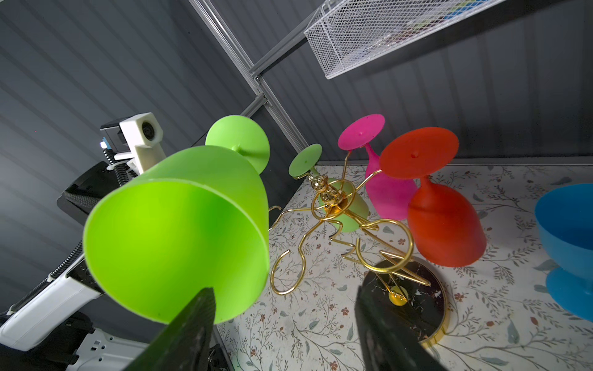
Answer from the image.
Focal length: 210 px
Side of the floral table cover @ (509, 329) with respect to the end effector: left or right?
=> I'd say right.
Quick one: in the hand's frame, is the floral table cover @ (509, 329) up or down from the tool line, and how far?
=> You'd move 234 millimetres down.
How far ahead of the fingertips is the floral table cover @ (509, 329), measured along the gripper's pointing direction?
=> Looks like 117 millimetres.
